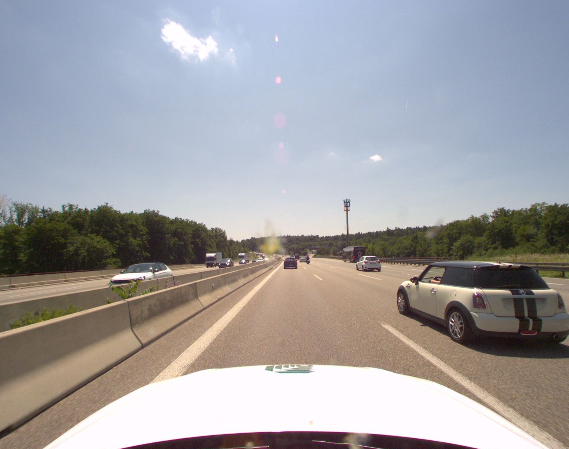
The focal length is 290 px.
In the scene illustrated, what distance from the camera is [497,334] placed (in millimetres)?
3981

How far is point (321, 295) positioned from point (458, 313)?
641 cm

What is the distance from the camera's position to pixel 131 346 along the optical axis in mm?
4432

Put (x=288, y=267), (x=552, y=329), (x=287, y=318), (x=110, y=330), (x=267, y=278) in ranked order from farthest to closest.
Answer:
(x=288, y=267) → (x=267, y=278) → (x=287, y=318) → (x=110, y=330) → (x=552, y=329)

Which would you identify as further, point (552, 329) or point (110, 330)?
point (110, 330)

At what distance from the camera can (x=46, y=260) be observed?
7451 cm

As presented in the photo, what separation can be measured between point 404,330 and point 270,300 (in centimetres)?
512

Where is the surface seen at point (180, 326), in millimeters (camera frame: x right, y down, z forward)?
(-2268, 2202, 6186)

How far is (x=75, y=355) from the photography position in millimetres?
3469

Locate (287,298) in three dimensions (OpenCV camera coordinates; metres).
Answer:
(0.11, 2.60, 10.16)

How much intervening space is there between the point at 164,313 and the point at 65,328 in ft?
8.53

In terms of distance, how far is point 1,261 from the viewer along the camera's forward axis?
260 feet

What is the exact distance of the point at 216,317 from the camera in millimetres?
7163

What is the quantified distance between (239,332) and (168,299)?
5.98ft

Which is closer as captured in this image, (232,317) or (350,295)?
(232,317)

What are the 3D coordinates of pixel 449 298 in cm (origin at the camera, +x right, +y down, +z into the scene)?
(300, 135, 522)

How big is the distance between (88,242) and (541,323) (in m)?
87.2

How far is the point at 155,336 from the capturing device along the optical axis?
16.6 ft

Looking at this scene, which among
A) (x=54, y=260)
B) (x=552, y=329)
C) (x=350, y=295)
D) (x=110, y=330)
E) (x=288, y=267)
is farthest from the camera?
(x=54, y=260)

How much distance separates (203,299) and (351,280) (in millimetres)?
11155

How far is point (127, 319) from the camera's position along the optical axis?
4691 mm

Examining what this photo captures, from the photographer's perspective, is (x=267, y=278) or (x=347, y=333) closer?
(x=347, y=333)

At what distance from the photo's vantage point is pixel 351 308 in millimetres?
8057
